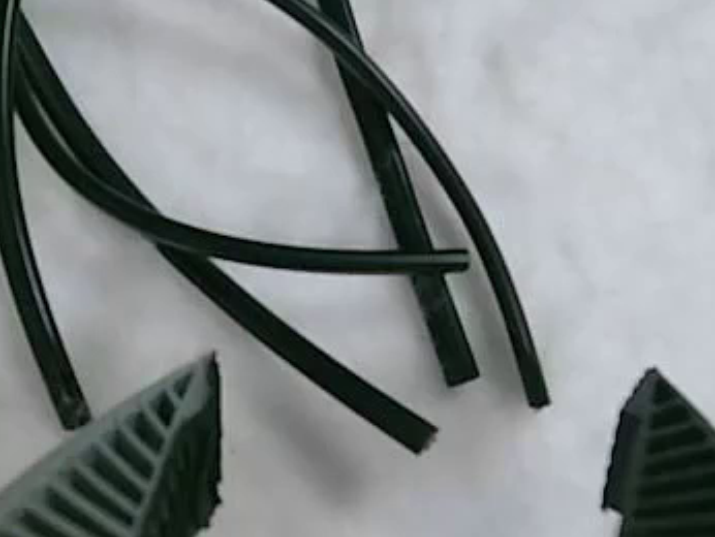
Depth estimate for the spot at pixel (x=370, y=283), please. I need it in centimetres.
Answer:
16.5 cm
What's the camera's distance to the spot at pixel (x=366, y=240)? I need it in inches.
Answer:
6.5 in
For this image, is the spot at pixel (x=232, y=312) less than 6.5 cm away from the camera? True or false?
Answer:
False
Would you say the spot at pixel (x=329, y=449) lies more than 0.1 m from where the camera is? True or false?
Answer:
True
